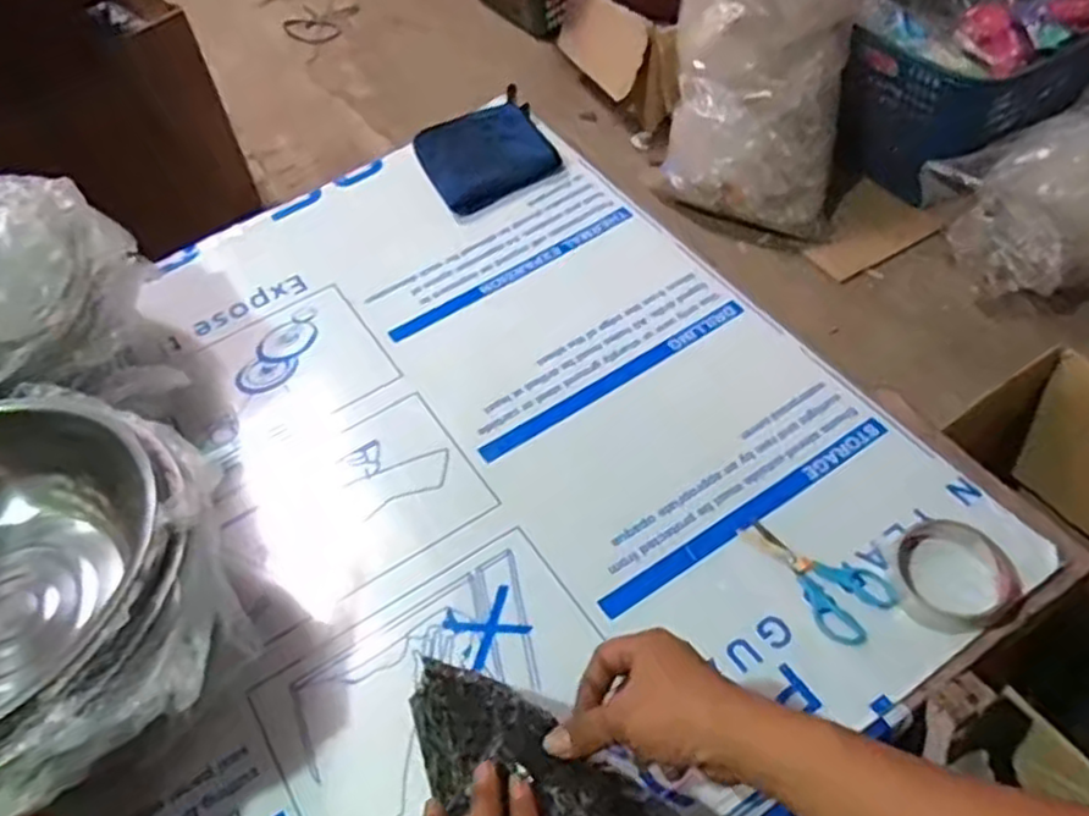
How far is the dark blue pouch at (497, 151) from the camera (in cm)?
97.0
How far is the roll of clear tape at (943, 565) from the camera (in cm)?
62.7
